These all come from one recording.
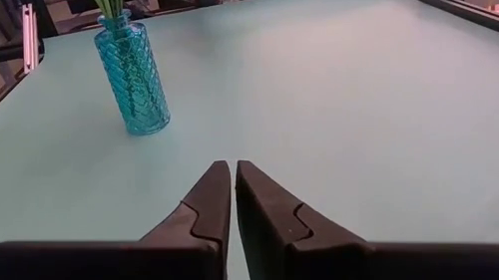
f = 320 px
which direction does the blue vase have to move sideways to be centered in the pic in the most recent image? Right.
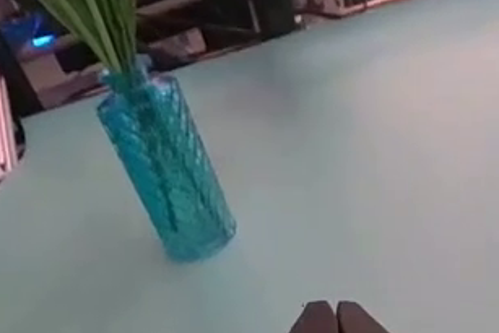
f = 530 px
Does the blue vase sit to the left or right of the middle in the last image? Left.
